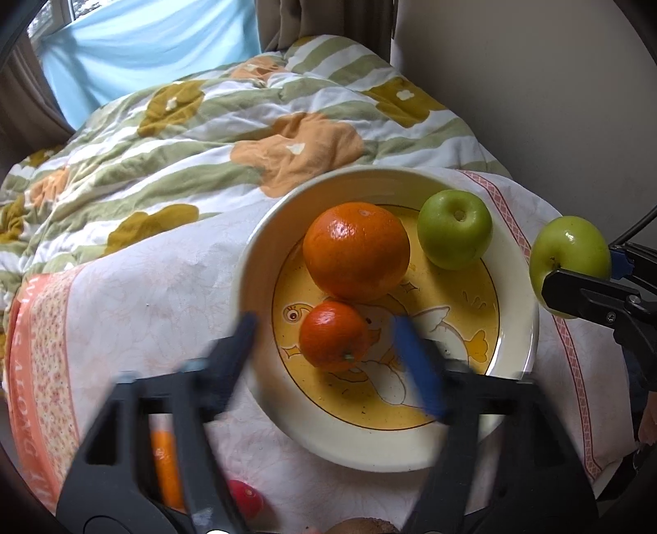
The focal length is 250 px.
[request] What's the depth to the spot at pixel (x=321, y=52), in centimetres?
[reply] 68 centimetres.
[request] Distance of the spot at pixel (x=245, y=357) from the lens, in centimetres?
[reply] 9 centimetres.
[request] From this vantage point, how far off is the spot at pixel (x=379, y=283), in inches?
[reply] 5 inches.
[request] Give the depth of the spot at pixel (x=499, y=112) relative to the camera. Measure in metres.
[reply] 0.58 metres.
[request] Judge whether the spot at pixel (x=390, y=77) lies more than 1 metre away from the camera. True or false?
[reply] False.
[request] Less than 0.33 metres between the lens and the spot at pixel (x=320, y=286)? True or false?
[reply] True.
